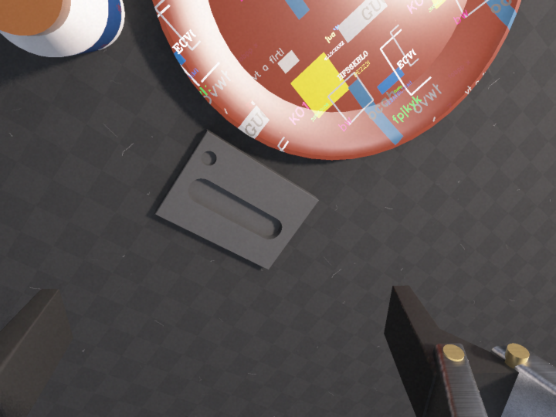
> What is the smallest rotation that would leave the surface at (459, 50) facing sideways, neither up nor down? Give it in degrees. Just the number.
67
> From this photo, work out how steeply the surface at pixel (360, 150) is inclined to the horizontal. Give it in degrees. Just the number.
37
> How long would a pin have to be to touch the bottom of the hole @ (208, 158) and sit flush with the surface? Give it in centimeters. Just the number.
0.4
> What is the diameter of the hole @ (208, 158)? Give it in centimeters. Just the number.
1.1
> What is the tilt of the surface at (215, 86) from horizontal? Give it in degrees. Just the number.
29
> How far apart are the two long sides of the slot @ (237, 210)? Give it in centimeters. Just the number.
1.9
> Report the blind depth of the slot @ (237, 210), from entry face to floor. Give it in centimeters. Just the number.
0.7
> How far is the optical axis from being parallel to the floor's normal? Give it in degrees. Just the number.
27
